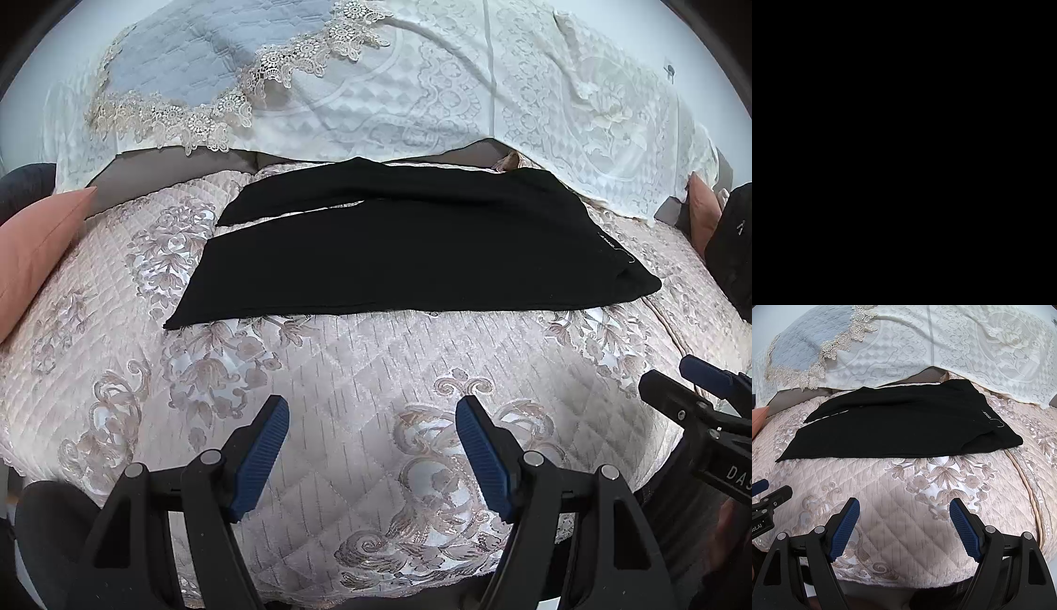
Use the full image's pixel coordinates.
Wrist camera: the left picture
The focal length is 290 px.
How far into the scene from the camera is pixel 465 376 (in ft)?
0.636

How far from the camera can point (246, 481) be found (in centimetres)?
6.8

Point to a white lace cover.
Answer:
(423,95)

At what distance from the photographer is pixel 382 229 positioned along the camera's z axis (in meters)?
0.307

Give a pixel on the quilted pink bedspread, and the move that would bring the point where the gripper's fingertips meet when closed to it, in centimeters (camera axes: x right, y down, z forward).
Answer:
(329, 376), offset (-2.8, 0.1, 6.2)

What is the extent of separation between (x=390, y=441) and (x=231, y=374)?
12.1cm

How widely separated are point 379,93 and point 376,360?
0.493 m

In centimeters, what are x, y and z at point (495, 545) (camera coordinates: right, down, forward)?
(7.5, 13.4, 12.4)

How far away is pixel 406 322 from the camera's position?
0.225 m

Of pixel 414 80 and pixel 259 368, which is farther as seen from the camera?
pixel 414 80

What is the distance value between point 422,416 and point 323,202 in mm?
298

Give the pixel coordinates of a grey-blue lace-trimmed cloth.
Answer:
(212, 61)

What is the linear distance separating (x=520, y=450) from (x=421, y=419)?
0.100 meters

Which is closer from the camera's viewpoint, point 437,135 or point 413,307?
point 413,307

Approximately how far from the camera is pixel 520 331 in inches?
8.71

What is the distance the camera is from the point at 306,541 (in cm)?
12.6

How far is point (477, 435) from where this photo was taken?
0.293 feet

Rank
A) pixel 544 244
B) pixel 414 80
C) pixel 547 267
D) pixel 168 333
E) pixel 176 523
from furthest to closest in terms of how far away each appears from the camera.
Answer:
pixel 414 80 → pixel 544 244 → pixel 547 267 → pixel 168 333 → pixel 176 523

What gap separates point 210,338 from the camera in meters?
0.213

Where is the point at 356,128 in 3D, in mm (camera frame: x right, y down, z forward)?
(-27, -358, 446)
